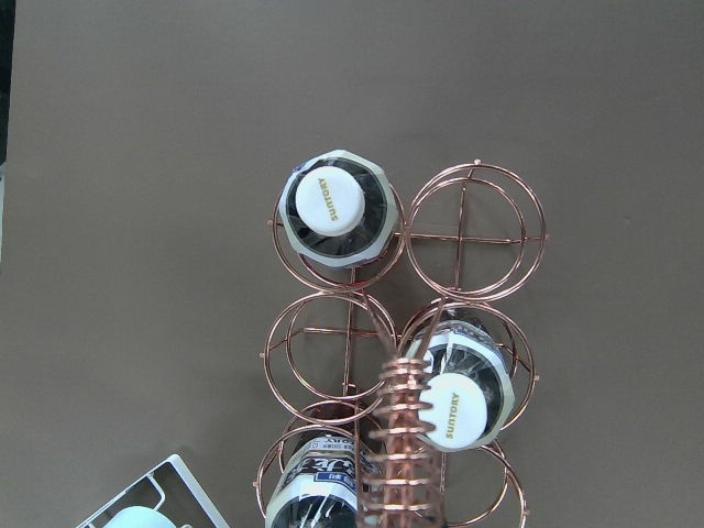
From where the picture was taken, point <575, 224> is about 42.0 cm away.
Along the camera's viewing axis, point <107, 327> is 47.5 cm out.
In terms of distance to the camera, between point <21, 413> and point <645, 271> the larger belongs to point <21, 413>.
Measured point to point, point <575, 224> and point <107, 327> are 42.5 cm apart.
